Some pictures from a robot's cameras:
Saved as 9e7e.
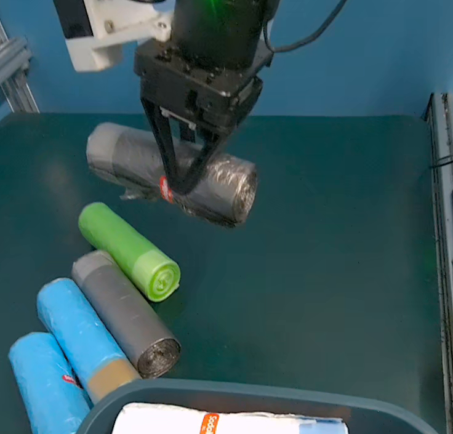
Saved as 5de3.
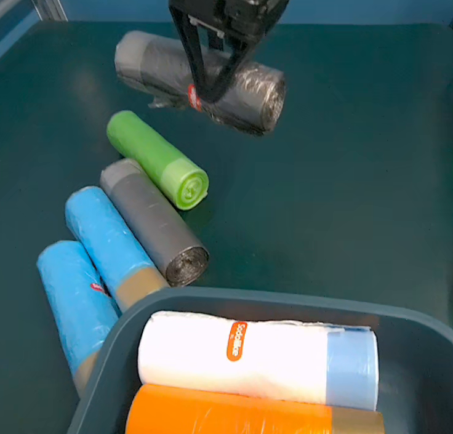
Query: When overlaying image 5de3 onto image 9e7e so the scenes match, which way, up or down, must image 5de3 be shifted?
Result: Down.
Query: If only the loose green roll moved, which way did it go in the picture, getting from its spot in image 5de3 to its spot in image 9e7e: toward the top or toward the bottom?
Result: Toward the bottom.
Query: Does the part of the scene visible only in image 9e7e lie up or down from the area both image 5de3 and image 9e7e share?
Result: Up.
